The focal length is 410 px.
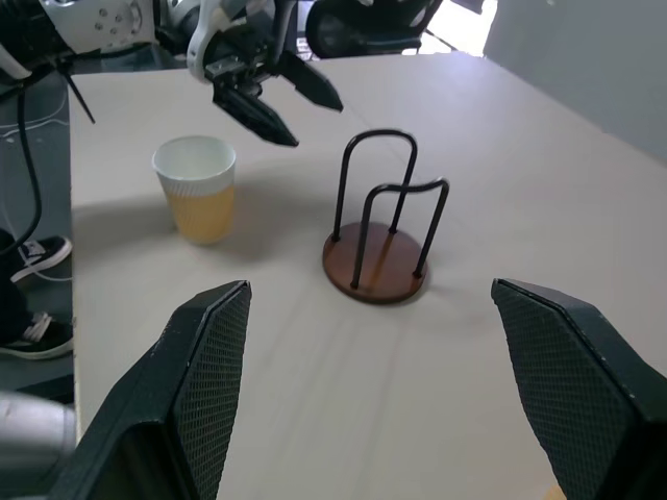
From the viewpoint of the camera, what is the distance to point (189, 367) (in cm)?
6.5

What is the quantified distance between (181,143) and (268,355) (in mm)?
201

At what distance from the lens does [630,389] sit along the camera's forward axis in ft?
0.199

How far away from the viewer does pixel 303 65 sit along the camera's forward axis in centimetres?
36.1

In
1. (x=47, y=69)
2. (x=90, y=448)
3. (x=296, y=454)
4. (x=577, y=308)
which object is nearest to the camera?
(x=90, y=448)

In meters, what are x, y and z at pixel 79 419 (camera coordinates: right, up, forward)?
(-0.170, -0.114, 0.280)

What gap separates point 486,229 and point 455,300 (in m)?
0.116

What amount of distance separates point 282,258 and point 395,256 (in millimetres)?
109

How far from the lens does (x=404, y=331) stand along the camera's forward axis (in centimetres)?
35.1

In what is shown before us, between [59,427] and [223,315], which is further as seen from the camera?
[59,427]

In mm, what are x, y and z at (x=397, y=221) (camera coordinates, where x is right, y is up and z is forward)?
(71, 32, 425)

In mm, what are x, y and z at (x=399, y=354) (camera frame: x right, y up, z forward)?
(58, -83, 335)

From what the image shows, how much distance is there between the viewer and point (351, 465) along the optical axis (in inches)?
10.66

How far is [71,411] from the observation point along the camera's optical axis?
435 millimetres

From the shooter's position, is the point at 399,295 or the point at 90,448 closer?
the point at 90,448

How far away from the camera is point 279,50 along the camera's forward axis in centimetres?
34.2

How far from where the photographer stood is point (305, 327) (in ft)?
1.132

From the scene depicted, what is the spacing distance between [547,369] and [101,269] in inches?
15.09

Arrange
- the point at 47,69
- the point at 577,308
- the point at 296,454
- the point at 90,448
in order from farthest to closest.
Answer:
the point at 47,69
the point at 296,454
the point at 577,308
the point at 90,448

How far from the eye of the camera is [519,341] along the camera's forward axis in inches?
3.61

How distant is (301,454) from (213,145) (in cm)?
26.7

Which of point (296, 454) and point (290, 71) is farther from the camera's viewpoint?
point (290, 71)

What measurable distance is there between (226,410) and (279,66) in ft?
1.110
